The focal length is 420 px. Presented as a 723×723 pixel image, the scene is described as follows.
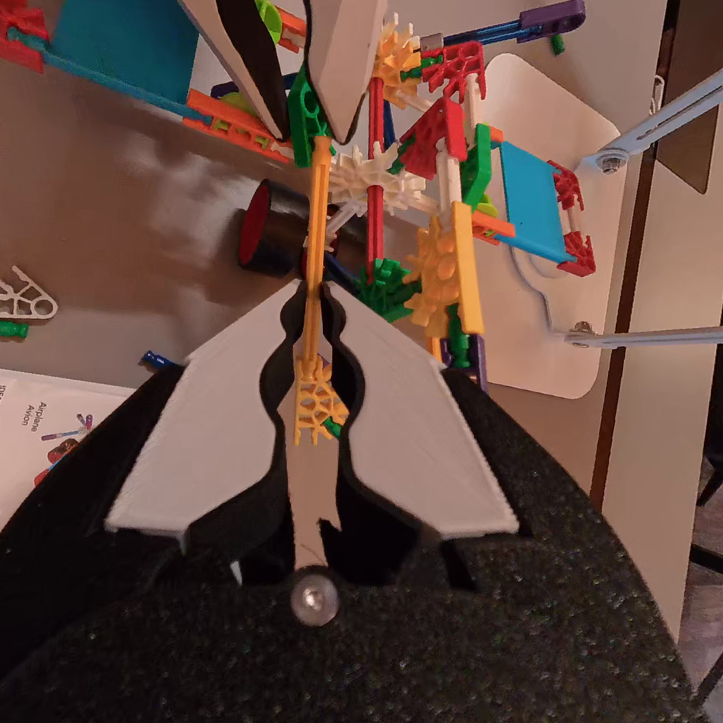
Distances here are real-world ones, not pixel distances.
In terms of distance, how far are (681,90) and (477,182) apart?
425 mm

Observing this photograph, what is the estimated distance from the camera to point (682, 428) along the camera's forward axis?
1.473 ft

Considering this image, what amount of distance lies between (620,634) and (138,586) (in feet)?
0.201

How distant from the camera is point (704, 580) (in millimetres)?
2346

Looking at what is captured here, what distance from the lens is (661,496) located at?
43.5 cm

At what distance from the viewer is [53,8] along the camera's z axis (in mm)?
152

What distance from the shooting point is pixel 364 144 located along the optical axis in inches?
8.95

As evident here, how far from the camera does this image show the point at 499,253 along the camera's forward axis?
0.298m

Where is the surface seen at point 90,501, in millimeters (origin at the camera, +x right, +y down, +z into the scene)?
(-43, 22, 64)

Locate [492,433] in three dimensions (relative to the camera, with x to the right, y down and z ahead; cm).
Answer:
(2.4, 1.3, 8.3)

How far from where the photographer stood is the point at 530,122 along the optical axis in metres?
0.304

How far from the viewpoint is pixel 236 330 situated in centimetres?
10.4

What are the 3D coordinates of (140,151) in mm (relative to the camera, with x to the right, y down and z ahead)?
(-102, -96, 176)

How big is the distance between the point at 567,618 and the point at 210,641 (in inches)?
1.73

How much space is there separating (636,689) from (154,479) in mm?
69

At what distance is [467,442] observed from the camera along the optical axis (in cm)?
8.1
